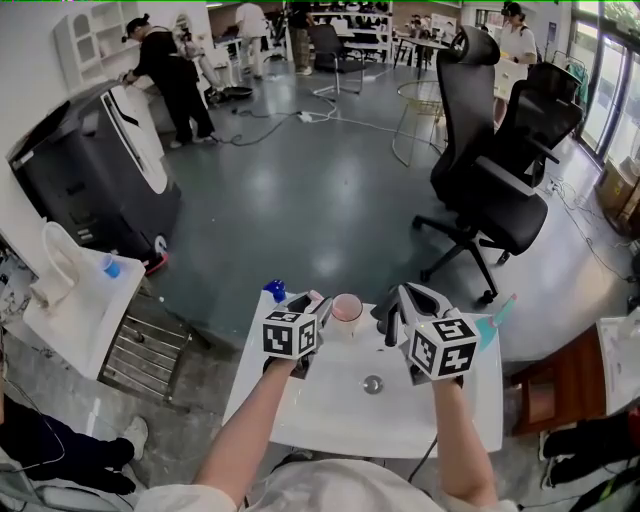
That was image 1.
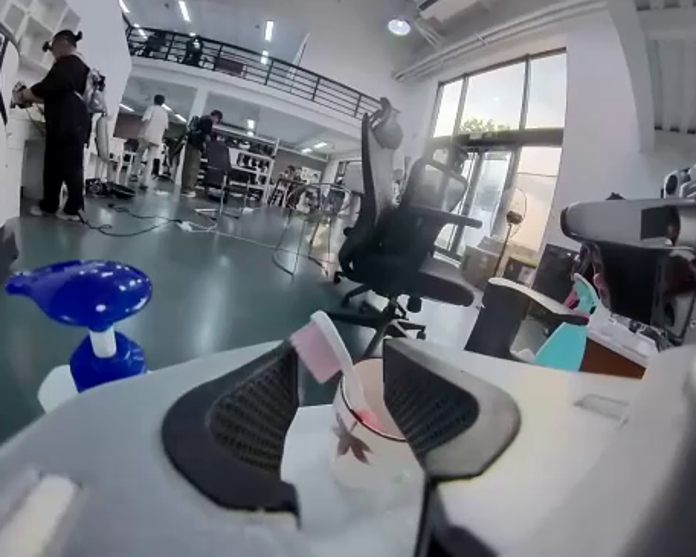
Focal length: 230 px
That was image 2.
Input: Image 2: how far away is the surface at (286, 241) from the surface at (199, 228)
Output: Approx. 0.94m.
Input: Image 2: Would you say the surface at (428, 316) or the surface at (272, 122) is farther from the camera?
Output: The surface at (272, 122).
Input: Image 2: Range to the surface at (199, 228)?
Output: Approx. 2.00m.
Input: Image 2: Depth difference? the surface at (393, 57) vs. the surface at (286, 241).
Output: Approx. 1.87m.
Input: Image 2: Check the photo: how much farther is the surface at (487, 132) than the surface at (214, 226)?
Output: Approx. 1.36m.
